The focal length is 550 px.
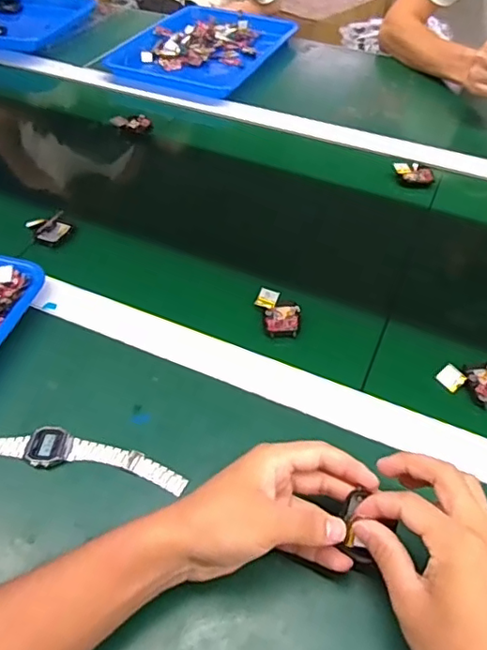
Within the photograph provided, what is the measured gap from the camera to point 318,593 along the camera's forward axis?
0.406 metres

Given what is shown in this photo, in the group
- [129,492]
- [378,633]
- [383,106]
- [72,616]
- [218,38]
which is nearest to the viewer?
[72,616]

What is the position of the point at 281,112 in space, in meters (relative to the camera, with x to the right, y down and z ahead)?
(0.062, -0.340, 0.847)

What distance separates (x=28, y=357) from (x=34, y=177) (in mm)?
1340

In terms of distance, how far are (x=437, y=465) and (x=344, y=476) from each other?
0.063 metres

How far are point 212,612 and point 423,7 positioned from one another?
93.6 centimetres

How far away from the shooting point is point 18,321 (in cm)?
53.5

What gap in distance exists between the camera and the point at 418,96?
846 mm

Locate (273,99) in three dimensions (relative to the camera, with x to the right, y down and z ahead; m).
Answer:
(0.048, -0.358, 0.843)

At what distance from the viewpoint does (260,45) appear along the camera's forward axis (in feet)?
3.091

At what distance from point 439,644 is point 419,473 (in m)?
0.096

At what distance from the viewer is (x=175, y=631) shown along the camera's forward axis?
39.3 cm

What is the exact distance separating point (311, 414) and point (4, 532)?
0.843ft

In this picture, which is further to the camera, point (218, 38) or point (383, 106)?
point (218, 38)

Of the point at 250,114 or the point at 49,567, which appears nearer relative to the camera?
the point at 49,567

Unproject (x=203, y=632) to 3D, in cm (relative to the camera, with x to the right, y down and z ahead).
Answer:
(-2.6, 20.3, 39.3)

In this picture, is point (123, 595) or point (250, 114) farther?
point (250, 114)

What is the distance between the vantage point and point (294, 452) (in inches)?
15.63

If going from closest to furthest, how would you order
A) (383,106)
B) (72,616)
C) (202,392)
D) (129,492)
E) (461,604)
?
(461,604) → (72,616) → (129,492) → (202,392) → (383,106)

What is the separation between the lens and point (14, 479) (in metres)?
0.456

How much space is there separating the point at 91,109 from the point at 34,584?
1377 mm

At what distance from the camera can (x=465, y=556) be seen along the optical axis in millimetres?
322

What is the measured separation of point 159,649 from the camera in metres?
0.388
